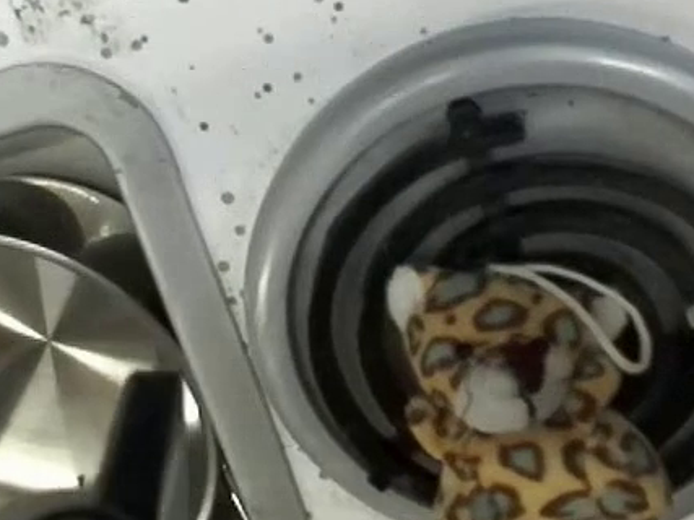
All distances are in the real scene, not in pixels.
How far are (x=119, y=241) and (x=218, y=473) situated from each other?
0.222 ft

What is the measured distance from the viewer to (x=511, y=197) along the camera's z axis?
25.7cm

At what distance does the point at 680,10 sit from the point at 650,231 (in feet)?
0.15

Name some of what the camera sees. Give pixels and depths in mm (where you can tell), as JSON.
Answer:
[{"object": "leopard-print plush toy", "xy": [532, 428], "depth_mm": 245}, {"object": "white cord", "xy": [641, 327]}, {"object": "burner", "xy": [564, 166], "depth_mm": 252}]

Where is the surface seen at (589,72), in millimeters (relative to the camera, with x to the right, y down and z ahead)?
(49, -38, 244)

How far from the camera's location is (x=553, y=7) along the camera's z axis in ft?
0.82

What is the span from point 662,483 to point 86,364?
0.611 feet

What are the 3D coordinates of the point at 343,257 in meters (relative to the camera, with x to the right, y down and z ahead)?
(-0.001, -0.001, 0.265)

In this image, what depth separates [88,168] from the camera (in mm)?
307

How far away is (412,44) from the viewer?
0.26 metres

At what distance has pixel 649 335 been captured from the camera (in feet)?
0.84

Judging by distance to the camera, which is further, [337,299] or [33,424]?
[33,424]

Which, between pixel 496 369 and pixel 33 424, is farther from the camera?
pixel 33 424

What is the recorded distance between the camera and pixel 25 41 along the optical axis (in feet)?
0.87

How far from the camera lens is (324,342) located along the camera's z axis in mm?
275

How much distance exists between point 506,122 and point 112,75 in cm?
8.9

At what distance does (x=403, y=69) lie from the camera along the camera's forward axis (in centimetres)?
25.2
